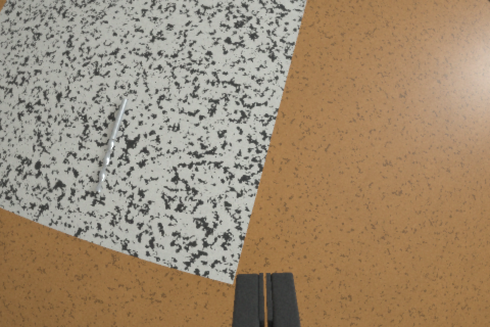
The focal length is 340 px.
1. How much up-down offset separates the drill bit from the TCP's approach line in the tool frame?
Up 0.032 metres
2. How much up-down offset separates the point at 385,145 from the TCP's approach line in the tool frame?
Up 0.024 metres
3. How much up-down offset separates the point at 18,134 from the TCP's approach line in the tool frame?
Up 0.041 metres
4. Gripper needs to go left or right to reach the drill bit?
Left
